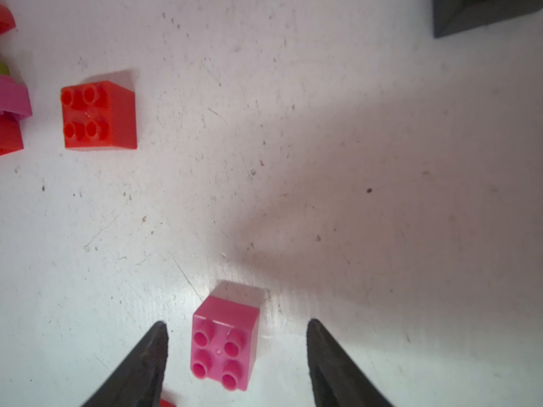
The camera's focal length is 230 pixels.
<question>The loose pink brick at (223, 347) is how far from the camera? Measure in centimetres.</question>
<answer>11.0 centimetres</answer>
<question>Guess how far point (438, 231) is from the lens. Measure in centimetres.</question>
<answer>11.4 centimetres</answer>
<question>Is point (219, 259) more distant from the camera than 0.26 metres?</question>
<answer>No</answer>
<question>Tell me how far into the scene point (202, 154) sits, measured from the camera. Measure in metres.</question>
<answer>0.127 metres</answer>
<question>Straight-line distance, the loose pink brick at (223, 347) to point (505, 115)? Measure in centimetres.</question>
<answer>15.3 centimetres</answer>
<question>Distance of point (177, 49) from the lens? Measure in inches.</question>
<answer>4.8 inches</answer>
